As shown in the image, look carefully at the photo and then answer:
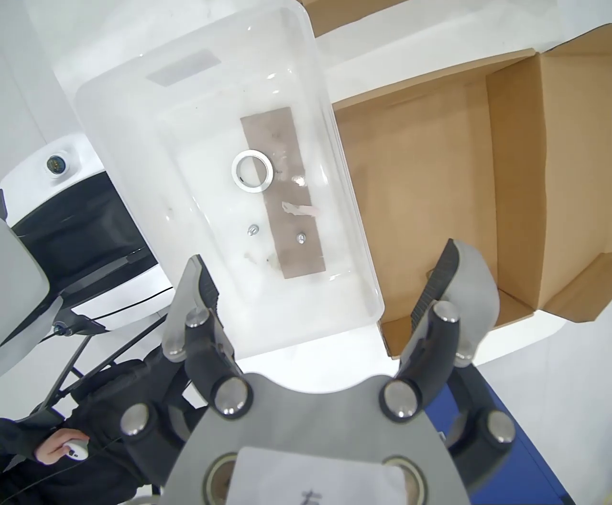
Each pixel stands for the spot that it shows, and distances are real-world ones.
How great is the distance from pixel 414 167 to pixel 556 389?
2.40 meters

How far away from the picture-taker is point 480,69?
0.21 metres

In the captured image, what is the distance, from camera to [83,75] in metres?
0.23

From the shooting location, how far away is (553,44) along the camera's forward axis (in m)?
0.25

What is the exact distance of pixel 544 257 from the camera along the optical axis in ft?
0.90

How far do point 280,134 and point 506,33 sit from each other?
11.26 inches

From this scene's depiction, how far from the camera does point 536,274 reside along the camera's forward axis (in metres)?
0.29

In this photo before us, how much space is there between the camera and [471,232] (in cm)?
32.3

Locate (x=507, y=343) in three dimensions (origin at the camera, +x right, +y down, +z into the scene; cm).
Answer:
(35.5, 18.8, 40.6)

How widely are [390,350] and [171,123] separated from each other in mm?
400

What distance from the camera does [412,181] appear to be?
0.29 metres

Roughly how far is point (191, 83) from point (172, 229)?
0.533 ft

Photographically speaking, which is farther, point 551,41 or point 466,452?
point 551,41

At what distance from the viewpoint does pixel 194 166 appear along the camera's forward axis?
0.28 m

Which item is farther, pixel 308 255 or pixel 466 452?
pixel 308 255

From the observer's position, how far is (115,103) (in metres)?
0.19

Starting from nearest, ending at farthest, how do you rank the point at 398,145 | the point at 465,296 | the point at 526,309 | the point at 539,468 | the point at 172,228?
the point at 465,296
the point at 172,228
the point at 398,145
the point at 526,309
the point at 539,468

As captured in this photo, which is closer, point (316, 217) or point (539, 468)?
point (316, 217)

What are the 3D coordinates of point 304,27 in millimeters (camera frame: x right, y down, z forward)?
(-7, -159, 164)

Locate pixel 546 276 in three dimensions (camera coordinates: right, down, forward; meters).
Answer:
(0.303, 0.047, 0.286)

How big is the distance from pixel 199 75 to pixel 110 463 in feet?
3.64

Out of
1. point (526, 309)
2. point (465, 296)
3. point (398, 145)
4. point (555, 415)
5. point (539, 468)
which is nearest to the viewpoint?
point (465, 296)

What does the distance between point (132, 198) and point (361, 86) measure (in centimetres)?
26.3
